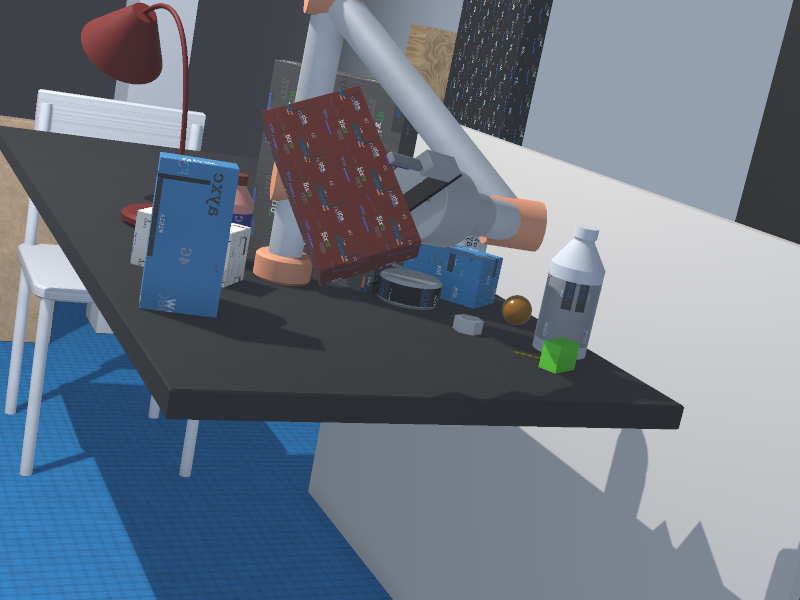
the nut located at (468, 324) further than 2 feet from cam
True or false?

True

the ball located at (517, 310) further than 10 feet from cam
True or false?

False

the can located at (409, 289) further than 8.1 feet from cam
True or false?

False

